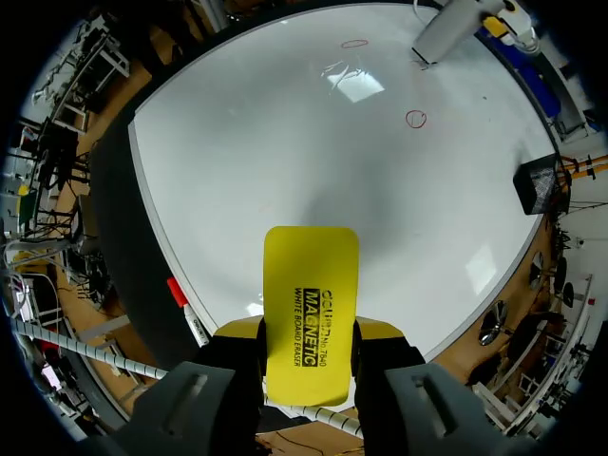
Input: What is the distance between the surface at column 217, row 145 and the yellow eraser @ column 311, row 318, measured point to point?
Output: 21.3 centimeters
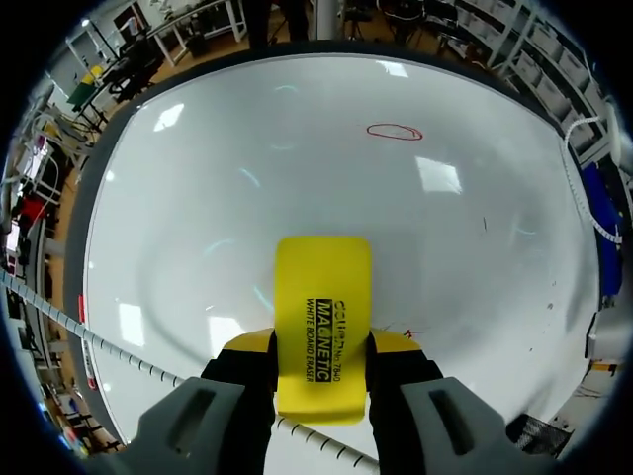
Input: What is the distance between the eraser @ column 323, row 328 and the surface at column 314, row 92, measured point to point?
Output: 20.3 centimeters
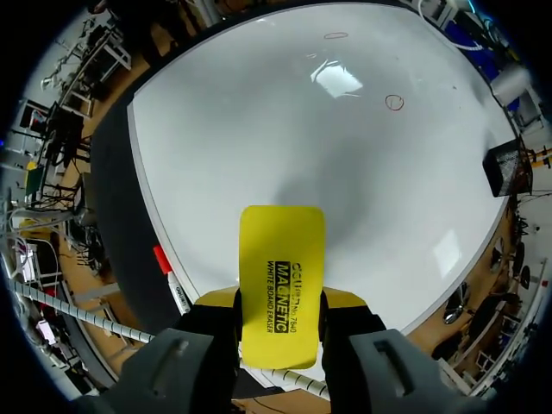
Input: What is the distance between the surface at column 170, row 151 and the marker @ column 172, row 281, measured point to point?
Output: 16.8 centimeters
